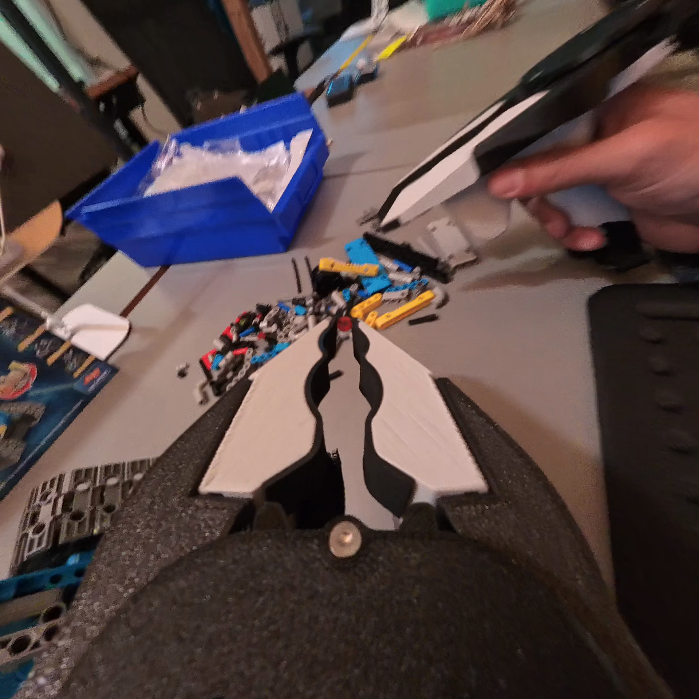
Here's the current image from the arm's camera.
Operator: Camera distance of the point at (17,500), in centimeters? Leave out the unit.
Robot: 26.3
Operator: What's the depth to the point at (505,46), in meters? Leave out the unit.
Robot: 0.566
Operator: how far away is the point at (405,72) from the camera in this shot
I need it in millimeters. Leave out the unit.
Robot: 644
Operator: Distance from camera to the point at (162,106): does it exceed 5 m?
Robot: nope
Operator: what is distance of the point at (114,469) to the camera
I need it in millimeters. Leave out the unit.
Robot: 168
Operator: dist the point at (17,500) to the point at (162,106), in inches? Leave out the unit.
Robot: 159.7
